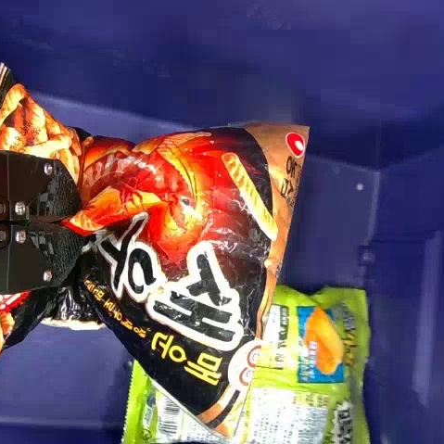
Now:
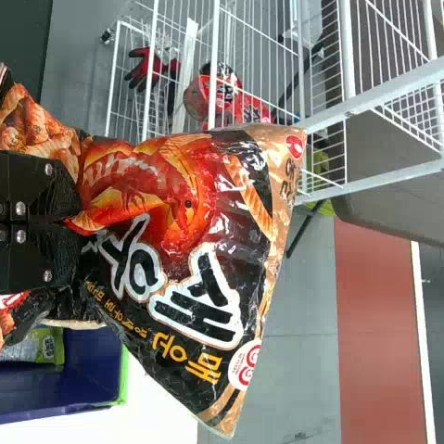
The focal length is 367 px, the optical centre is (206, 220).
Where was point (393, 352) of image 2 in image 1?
out of view
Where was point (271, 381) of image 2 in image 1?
out of view
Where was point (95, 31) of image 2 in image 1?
out of view
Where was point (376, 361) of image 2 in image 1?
out of view
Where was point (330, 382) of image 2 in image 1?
out of view
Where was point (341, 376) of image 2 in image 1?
out of view
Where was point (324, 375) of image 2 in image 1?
out of view
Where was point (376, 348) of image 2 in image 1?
out of view
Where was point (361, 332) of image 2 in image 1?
out of view
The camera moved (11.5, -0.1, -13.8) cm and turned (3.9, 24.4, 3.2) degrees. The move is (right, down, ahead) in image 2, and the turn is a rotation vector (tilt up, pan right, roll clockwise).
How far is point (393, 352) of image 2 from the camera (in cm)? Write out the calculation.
In image 1: out of view, so can't triangulate
Estimated depth ≈ 58.8 cm
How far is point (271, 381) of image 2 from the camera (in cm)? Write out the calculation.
In image 1: out of view, so can't triangulate
Estimated depth ≈ 42.6 cm
